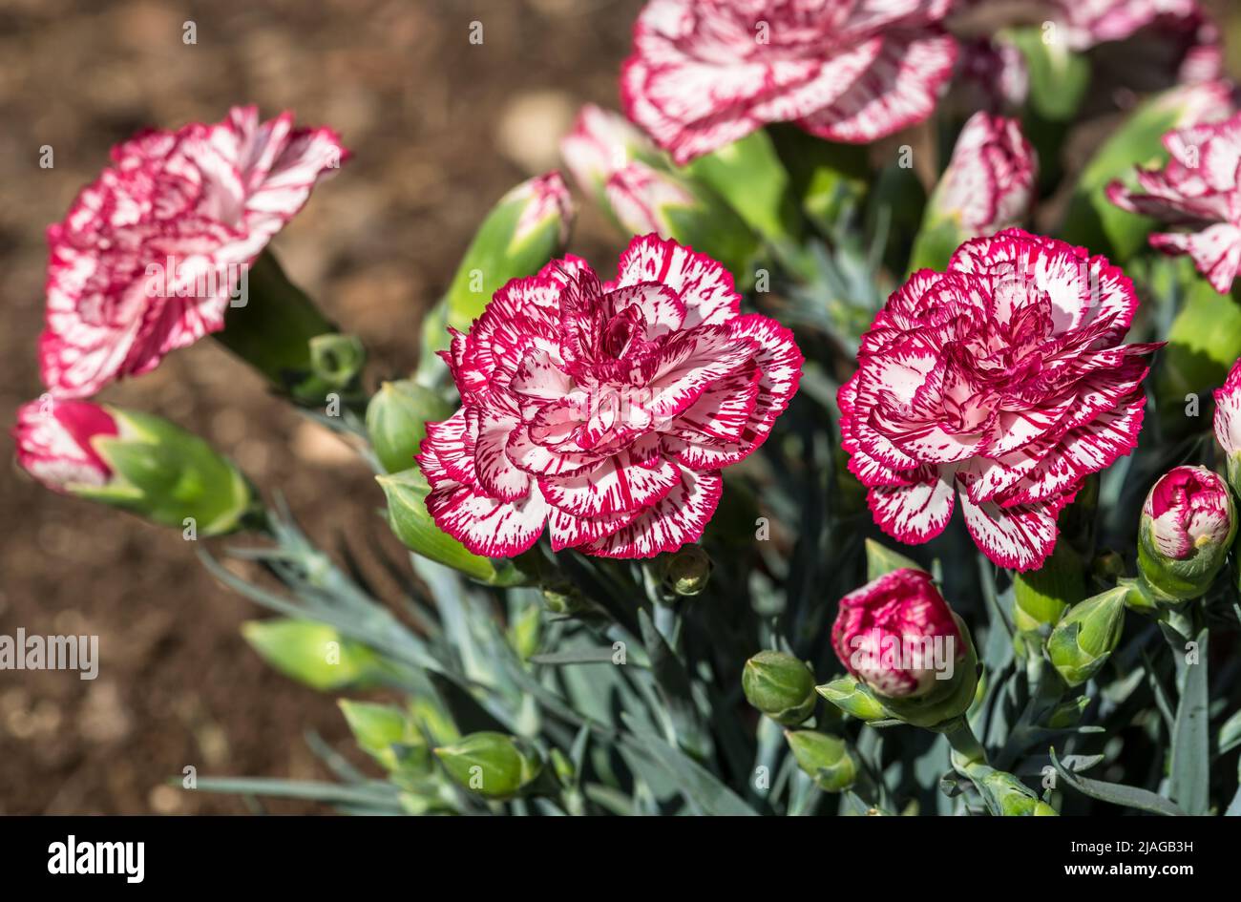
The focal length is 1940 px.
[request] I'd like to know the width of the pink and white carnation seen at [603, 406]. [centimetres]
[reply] 4
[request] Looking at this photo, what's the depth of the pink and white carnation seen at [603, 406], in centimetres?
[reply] 21
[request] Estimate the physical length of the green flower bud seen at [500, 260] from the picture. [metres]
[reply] 0.03
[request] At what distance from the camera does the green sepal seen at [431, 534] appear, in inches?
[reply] 9
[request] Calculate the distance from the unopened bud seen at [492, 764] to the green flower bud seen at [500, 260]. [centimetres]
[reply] 7
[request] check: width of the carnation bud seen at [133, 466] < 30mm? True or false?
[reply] True.
